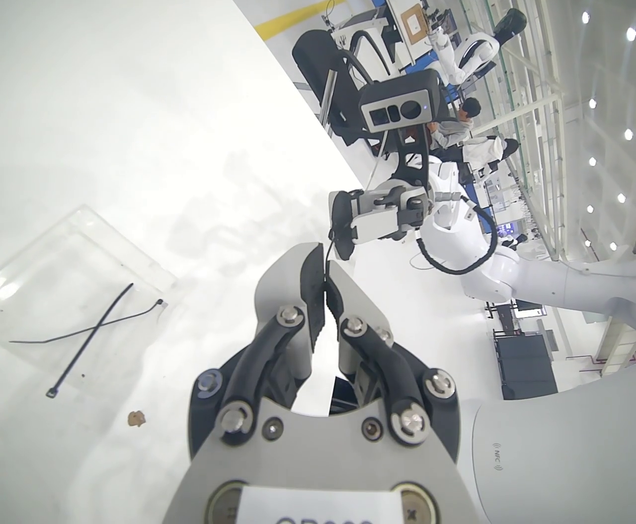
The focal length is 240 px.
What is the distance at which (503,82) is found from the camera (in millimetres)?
4091

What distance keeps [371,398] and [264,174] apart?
34.1 centimetres

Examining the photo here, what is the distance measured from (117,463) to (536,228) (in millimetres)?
6716

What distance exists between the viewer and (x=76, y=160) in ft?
0.59

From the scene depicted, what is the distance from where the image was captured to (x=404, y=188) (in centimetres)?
22.8

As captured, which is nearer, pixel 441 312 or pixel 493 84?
pixel 441 312

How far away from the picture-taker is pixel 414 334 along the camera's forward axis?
106.37 inches

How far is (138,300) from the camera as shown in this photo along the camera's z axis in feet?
0.64

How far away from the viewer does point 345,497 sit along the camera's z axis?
46mm

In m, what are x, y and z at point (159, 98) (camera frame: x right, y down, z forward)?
(-0.180, -0.179, 0.247)

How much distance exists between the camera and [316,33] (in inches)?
38.57

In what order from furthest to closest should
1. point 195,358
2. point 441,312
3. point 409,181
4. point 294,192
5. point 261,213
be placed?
point 441,312, point 294,192, point 261,213, point 409,181, point 195,358

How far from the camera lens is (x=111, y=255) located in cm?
18.7

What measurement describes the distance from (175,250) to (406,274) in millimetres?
2942

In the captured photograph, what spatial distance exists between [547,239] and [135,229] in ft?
22.71

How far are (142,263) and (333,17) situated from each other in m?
3.75

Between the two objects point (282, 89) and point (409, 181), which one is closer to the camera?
point (409, 181)

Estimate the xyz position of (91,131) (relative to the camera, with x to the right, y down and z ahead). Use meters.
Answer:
(-0.203, -0.114, 0.191)

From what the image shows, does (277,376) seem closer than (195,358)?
Yes

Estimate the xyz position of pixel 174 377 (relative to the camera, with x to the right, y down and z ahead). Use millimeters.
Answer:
(-132, 102, 203)

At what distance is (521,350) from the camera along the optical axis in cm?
468.7

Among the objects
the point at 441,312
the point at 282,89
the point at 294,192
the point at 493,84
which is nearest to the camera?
the point at 294,192

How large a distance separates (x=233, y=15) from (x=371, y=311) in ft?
1.79
